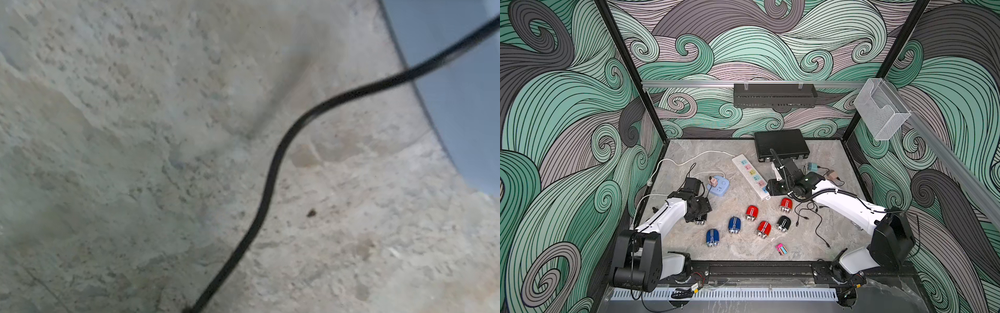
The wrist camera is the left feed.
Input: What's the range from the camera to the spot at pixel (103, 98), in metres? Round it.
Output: 0.10
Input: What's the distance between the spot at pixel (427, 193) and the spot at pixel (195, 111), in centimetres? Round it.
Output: 8
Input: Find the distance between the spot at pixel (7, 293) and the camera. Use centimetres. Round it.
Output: 9
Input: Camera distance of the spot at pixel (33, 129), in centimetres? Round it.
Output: 9
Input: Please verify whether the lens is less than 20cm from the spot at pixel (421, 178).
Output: yes
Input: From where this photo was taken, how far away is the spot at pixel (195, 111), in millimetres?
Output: 109
